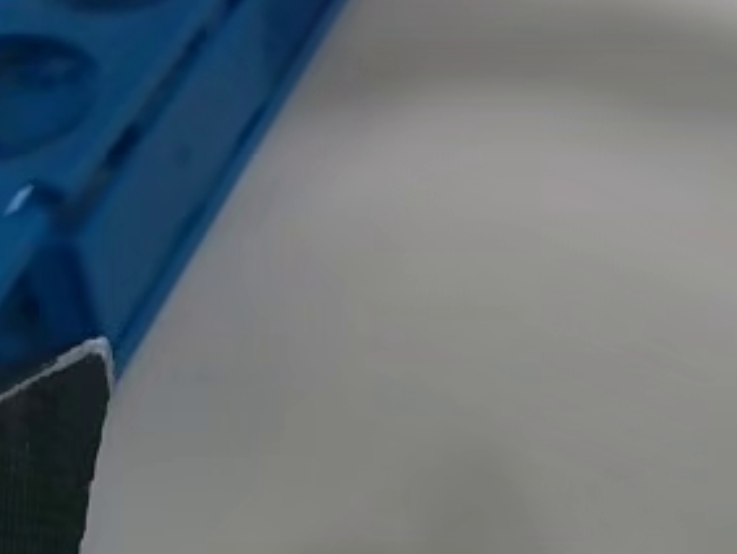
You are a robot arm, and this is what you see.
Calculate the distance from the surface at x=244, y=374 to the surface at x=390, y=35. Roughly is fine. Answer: 94 mm
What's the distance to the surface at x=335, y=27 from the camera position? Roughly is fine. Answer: 230 mm
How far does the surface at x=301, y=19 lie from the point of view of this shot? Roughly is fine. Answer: 227 mm
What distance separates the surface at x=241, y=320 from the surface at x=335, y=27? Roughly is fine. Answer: 83 mm
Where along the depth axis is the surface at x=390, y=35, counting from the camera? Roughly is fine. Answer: 229 mm
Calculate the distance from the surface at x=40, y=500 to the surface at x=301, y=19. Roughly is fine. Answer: 163 mm
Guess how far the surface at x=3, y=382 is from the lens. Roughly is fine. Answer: 80 mm
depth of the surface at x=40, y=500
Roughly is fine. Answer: 83 mm
